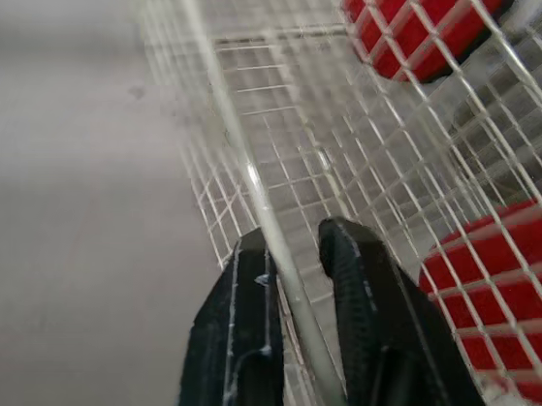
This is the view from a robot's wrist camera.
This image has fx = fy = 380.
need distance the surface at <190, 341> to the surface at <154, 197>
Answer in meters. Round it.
Roughly 0.13 meters

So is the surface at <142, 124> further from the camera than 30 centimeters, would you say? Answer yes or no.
No

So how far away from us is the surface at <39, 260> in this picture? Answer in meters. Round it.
Roughly 0.17 meters

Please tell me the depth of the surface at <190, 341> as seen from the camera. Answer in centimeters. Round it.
Roughly 7 centimeters

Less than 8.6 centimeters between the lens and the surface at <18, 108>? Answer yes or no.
No

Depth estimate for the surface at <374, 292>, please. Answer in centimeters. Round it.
Roughly 7 centimeters

